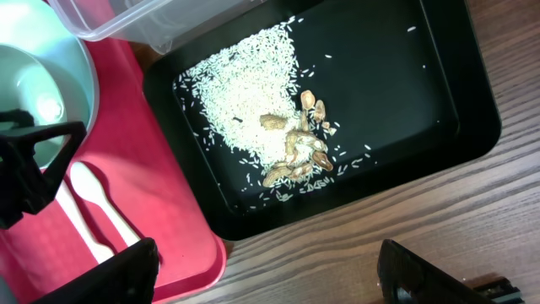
What is the black tray at (402, 84)'s position relative to the fingertips, in the tool frame?
[A] 12.4 cm to the left, then 2.3 cm up, then 18.6 cm forward
[B] 12.4 cm to the right, then 2.3 cm down, then 18.6 cm forward
[C] 12.4 cm to the left, then 2.3 cm down, then 18.6 cm forward
[D] 12.4 cm to the right, then 2.3 cm up, then 18.6 cm forward
D
the white plastic utensil at (98, 247) less than 13 cm from the end effector fingertips
[A] Yes
[B] No
B
